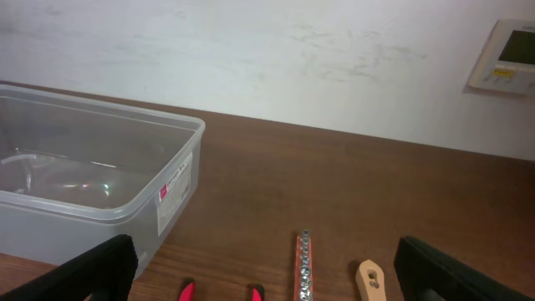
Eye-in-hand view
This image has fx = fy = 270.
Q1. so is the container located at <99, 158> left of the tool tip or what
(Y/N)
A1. Y

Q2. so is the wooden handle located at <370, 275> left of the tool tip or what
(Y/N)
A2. N

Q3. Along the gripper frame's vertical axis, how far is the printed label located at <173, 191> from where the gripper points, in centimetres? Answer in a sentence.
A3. In the gripper's frame, the vertical correction needed to align with the printed label located at <173, 191> is 8.4 centimetres down.

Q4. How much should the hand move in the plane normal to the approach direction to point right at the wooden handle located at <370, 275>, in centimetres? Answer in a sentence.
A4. The sideways and vertical offset from the gripper's axis to the wooden handle located at <370, 275> is 11.0 centimetres right and 16.6 centimetres down.

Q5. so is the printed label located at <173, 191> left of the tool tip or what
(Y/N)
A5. Y

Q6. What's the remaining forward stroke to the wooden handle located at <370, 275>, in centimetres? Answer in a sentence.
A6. The gripper's remaining advance to be level with the wooden handle located at <370, 275> is 13.1 centimetres.

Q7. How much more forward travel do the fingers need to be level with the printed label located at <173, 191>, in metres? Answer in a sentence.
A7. Along the tool axis, the printed label located at <173, 191> sits beyond the tool tip by 0.163 metres.

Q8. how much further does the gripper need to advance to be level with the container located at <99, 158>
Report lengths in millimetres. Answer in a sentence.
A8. The along-axis distance from the fingertips to the container located at <99, 158> works out to 289 millimetres.

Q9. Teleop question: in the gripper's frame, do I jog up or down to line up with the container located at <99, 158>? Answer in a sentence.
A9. To aim directly at the container located at <99, 158>, the end effector must shift, in its own frame, down.

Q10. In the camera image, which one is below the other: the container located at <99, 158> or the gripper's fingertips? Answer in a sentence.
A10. The gripper's fingertips appear below the container located at <99, 158> in the camera image.

